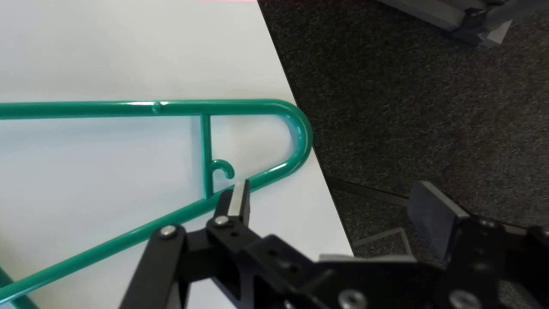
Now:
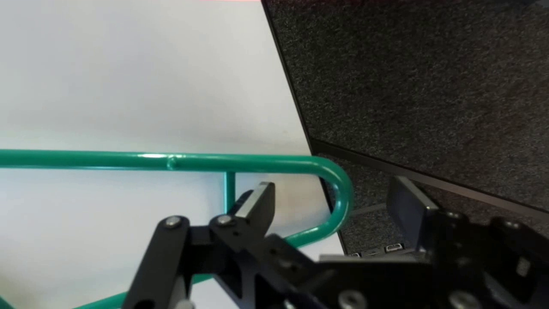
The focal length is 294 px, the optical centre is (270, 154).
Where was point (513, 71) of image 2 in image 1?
[473, 102]
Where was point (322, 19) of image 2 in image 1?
[299, 64]
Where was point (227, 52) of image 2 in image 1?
[224, 20]
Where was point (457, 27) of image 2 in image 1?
[418, 67]
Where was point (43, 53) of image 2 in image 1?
[77, 27]
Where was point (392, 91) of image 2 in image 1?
[369, 125]
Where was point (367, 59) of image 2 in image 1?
[343, 97]
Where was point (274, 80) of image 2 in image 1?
[261, 41]
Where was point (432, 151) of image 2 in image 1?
[414, 179]
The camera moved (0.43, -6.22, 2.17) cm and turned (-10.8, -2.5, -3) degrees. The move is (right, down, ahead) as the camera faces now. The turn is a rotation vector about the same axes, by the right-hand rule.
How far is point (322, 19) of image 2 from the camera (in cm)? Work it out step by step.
Same point in image 1: (299, 64)
Lens distortion: small
Without the rotation = (299, 64) rotated by (10.8, 2.5, 3) degrees = (322, 0)
Disparity in y = 0 - 19 = -19 px
Pixels from centre = 0 - 154 = -154 px
Depth = (focal length * move down - pixels from centre * move ahead) / disparity = (294 * (-6.22) - (-154) * 2.17) / (-19) = (-1828.68 - (-334.18)) / (-19) = -1494.5 / (-19) = 78.7 cm
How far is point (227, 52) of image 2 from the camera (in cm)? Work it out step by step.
Same point in image 1: (224, 20)
Lens distortion: small
Without the rotation = (224, 20) rotated by (10.8, 2.5, 3) degrees = (242, -55)
Disparity in y = -55 - 52 = -107 px
Pixels from centre = -55 - 154 = -209 px
Depth = (focal length * move down - pixels from centre * move ahead) / disparity = (294 * (-6.22) - (-209) * 2.17) / (-107) = (-1828.68 - (-453.53)) / (-107) = -1375.15 / (-107) = 12.9 cm
